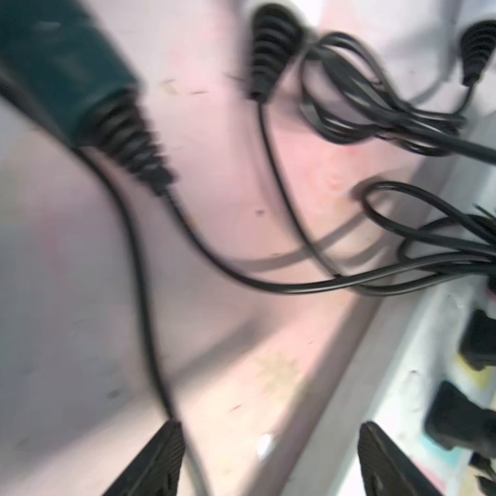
Teleop question: on the wrist feed, do I drive up or down to aim at the dark green dryer handle seen at x=64, y=64?
up

is the dark green dryer handle seen at x=64, y=64 left of the jaws
True or false?
true

How far forward, along the gripper's axis, is the dark green dryer handle seen at x=64, y=64 from the tips of the jaws? (Unit: millimetres) Digits only.
29

